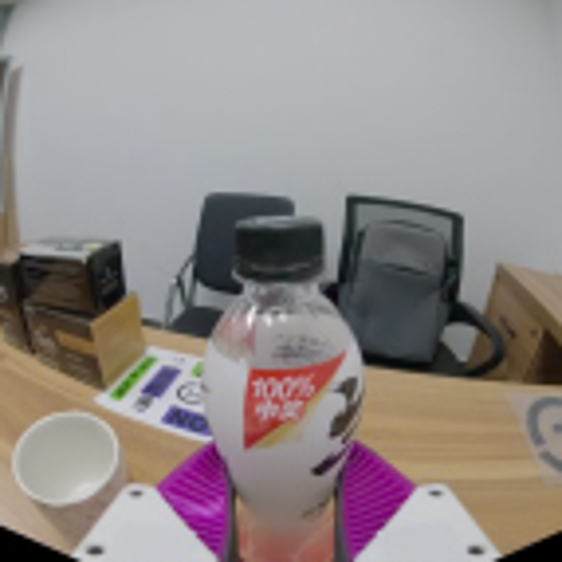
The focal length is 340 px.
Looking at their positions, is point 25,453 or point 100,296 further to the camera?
point 100,296

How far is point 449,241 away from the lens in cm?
105.9

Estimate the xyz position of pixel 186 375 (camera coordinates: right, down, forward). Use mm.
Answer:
(-122, 120, 419)

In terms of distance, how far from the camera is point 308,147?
1402 mm

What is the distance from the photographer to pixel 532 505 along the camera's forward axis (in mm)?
219

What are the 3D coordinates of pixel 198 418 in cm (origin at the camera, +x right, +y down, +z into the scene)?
(-9.1, 14.9, 34.7)

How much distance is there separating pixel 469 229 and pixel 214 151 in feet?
3.95

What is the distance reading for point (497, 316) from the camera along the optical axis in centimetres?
103.9

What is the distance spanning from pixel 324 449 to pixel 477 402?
0.40m

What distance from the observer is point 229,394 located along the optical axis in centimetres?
9.4

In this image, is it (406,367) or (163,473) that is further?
(406,367)

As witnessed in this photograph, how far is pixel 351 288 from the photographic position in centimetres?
101.4

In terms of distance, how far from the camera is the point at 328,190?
145.0 centimetres

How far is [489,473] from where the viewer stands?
0.895ft

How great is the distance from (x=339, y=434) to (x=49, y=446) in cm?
24.5

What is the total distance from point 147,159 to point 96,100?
52.7cm

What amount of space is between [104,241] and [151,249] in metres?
1.44

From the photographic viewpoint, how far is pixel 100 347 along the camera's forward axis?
1.155ft

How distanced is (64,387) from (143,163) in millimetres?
1464

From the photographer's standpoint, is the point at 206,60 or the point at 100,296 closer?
the point at 100,296

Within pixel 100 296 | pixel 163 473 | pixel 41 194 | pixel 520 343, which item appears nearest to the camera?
pixel 163 473

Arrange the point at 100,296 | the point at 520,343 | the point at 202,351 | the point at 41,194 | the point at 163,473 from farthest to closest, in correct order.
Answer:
the point at 41,194 → the point at 520,343 → the point at 202,351 → the point at 100,296 → the point at 163,473

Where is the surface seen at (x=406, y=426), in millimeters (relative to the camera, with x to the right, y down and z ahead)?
(145, 165, 352)
